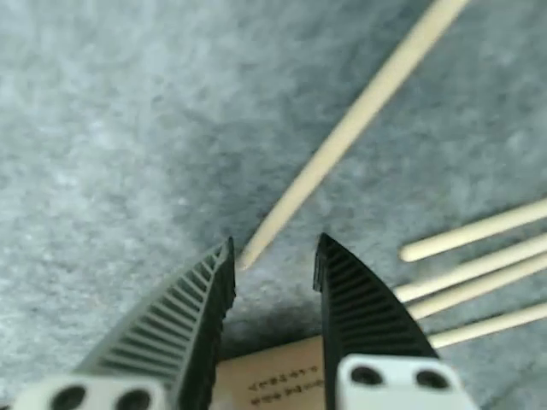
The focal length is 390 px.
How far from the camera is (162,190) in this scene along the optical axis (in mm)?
121

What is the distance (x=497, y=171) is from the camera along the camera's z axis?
13.4 cm

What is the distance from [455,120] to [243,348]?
0.123 metres

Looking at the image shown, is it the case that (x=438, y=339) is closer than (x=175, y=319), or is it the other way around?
(x=175, y=319)

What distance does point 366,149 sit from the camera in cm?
11.8

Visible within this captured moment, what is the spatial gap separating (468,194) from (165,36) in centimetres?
11.1

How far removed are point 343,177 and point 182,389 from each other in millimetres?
75

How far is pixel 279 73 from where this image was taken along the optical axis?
10.5 cm

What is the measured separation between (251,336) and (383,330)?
89mm

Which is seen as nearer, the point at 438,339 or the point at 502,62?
the point at 502,62

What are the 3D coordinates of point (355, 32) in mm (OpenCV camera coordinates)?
(23, -44, 101)

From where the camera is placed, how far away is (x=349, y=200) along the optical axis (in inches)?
5.03

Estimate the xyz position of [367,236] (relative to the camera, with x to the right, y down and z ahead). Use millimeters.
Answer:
(36, 12, 139)

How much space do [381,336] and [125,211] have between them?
0.274ft

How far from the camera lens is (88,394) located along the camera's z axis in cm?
7.0

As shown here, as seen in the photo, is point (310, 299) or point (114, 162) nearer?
point (114, 162)

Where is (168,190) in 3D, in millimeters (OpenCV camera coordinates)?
(-30, -4, 121)

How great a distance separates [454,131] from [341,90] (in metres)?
0.039

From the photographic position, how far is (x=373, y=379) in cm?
7.5

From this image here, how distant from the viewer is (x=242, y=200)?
0.417 feet

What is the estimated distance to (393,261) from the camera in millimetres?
150
